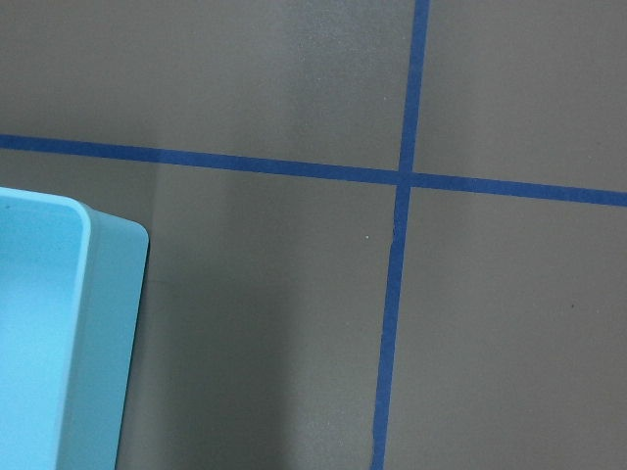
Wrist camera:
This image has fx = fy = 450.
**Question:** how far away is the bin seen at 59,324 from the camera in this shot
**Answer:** 322 mm

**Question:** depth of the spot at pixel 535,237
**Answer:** 320 mm

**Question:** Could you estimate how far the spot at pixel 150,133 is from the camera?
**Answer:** 326 mm

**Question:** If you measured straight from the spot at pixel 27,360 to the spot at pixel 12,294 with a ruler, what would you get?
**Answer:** 49 mm

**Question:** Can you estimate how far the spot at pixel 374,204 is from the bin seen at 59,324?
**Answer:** 241 mm

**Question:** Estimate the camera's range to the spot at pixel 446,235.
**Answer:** 322 mm

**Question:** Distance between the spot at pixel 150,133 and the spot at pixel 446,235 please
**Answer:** 225 mm

